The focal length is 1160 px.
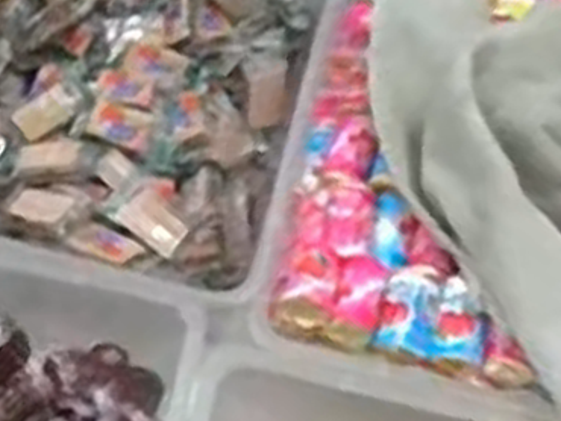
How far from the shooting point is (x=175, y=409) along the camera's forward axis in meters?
0.590

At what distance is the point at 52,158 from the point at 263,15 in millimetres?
169

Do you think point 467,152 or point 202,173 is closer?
point 467,152

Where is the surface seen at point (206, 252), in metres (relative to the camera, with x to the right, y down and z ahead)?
(-0.044, 0.025, 0.697)

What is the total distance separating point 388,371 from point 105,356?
6.40 inches

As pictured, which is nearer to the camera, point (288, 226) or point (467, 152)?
point (467, 152)

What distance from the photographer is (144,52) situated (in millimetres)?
735

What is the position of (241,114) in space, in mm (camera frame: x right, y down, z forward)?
(-25, -61, 741)

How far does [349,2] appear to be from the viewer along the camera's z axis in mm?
681

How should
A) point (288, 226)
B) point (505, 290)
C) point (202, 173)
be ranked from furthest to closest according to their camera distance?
point (202, 173) → point (288, 226) → point (505, 290)

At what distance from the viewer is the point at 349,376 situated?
0.611 meters

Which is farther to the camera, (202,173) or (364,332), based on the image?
(202,173)

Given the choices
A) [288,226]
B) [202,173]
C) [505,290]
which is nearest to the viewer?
[505,290]

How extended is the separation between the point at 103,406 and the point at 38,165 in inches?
6.00

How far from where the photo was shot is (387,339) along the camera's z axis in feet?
1.945

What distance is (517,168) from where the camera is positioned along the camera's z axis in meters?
0.574

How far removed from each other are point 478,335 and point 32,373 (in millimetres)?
258

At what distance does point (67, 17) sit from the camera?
2.422 feet

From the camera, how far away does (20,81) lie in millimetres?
747

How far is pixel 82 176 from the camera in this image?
2.293 feet

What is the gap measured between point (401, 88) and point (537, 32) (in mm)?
73

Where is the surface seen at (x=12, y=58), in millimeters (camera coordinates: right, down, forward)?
(-172, -98, 732)

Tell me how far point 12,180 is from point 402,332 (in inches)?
10.21
